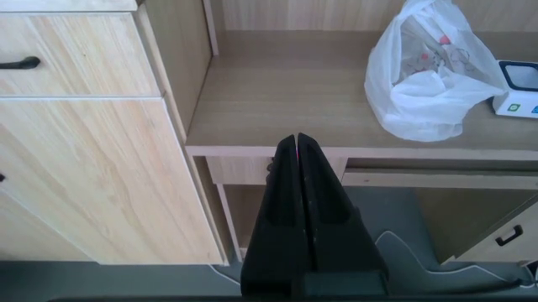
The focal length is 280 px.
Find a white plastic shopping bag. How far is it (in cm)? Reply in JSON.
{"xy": [433, 71], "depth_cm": 46.2}
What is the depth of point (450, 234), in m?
0.948
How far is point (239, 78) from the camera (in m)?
0.622
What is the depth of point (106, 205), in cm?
63.7
